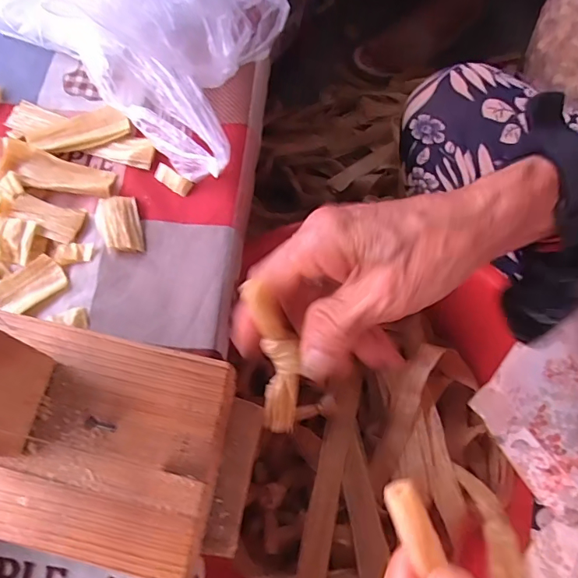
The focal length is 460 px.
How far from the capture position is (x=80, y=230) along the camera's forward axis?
27.6 centimetres

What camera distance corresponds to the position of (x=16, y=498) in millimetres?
184

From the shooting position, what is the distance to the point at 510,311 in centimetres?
24.4

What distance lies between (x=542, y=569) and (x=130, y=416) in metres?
0.26

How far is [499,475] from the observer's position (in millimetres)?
384

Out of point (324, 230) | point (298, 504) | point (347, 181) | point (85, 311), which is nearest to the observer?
point (324, 230)

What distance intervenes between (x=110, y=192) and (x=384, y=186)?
432mm

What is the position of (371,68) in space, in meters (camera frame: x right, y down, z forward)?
(0.142, -0.382, 0.796)

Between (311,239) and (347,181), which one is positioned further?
(347,181)

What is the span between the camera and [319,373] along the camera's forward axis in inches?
8.38

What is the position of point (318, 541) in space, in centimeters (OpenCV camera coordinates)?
(2.4, 20.0, 36.3)

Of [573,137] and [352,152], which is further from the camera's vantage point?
[352,152]

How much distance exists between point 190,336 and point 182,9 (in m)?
0.19

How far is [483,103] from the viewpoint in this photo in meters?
0.34

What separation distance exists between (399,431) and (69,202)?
0.30 meters

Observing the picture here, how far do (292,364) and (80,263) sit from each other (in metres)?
0.14

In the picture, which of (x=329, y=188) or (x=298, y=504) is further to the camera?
(x=329, y=188)

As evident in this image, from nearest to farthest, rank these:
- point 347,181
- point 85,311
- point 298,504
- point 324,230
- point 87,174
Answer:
1. point 324,230
2. point 85,311
3. point 87,174
4. point 298,504
5. point 347,181

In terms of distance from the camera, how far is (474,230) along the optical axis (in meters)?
0.20

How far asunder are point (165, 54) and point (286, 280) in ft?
0.53

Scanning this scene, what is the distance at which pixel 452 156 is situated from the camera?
35.3cm

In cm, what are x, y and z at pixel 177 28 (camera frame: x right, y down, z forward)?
(-6.3, -14.7, 26.0)

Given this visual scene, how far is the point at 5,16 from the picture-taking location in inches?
13.06
